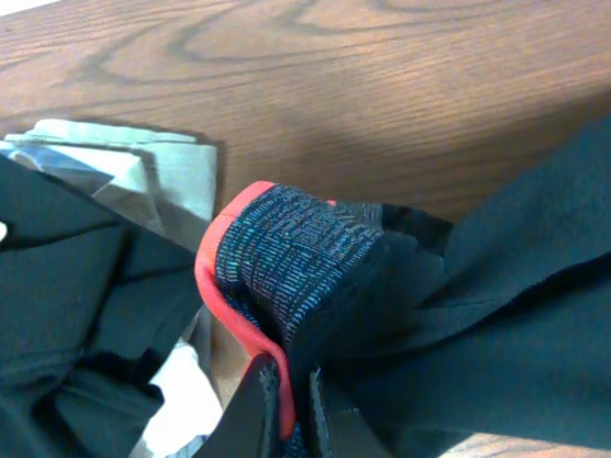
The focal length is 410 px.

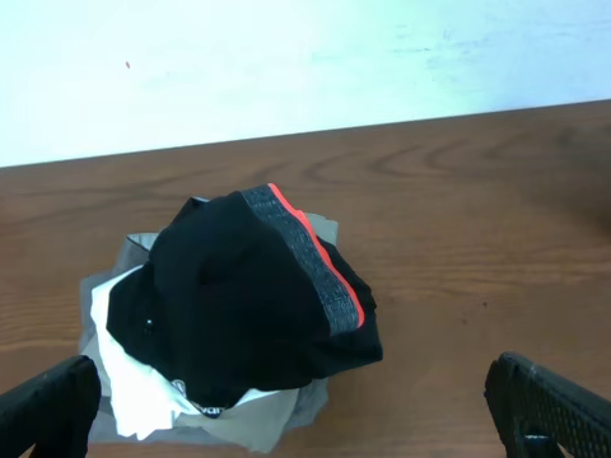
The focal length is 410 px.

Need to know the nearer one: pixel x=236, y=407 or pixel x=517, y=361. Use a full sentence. From the camera's viewpoint, the closer of pixel x=236, y=407 and pixel x=517, y=361 is pixel x=517, y=361.
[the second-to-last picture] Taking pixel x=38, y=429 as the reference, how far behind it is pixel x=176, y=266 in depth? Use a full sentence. The depth of pixel x=176, y=266 exceeds that of pixel x=38, y=429 by 0.067 m.
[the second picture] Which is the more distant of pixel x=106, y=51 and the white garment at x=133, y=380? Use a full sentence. Measured from the camera, the farther of pixel x=106, y=51 and the white garment at x=133, y=380 is pixel x=106, y=51.
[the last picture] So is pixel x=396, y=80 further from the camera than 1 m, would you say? no
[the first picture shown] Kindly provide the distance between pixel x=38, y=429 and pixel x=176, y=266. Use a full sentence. A straight line from pixel x=38, y=429 to pixel x=176, y=266 would be 0.101 m long.
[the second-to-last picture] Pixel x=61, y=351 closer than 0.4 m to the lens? yes
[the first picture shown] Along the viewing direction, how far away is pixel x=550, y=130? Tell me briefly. Measured from the camera, pixel x=550, y=130 is 0.359 m away.
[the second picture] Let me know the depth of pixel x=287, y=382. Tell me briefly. Pixel x=287, y=382 sits 0.406 m from the camera.
